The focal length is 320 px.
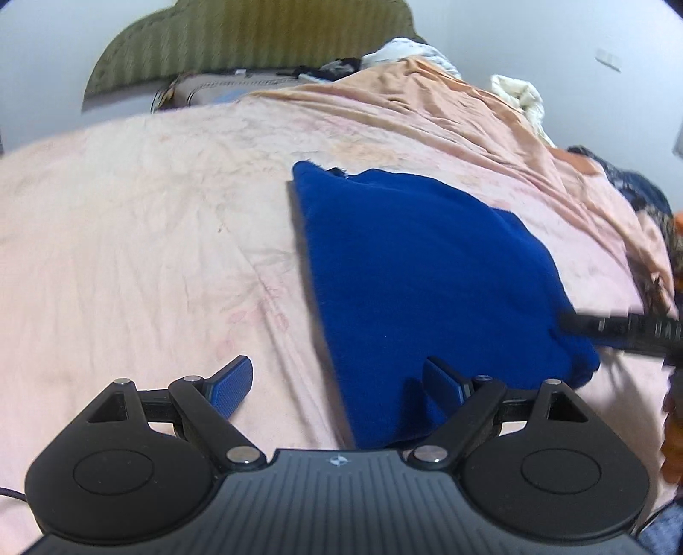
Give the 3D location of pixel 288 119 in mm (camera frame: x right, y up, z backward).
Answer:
(-87, 289, -504)

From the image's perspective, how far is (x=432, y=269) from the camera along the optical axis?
20.9cm

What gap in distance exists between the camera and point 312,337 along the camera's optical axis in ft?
0.636

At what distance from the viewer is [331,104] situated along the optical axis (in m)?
0.552

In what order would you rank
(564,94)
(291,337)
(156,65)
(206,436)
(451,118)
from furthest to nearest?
(564,94)
(156,65)
(451,118)
(291,337)
(206,436)

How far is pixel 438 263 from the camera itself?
0.702 feet

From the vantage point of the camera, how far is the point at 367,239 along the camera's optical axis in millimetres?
222

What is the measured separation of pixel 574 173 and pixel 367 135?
1.379 ft

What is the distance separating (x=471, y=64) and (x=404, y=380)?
2.370m

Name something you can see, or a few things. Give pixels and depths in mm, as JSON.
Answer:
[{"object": "pink bed sheet", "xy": [150, 235], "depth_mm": 236}, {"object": "blue garment", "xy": [427, 278], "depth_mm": 205}, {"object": "olive headboard", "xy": [239, 43], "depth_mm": 1053}, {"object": "pillow", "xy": [201, 88], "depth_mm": 830}, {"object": "rumpled peach quilt", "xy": [427, 98], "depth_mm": 623}]

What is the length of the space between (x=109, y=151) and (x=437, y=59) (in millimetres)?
926

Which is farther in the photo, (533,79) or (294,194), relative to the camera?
(533,79)

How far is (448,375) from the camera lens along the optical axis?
0.106 metres

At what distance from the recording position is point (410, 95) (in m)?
0.634

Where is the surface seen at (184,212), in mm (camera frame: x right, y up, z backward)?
(-143, 66, -266)

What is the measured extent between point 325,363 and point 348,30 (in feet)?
5.808

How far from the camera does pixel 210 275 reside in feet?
0.710

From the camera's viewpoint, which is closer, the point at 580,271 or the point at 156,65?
the point at 580,271
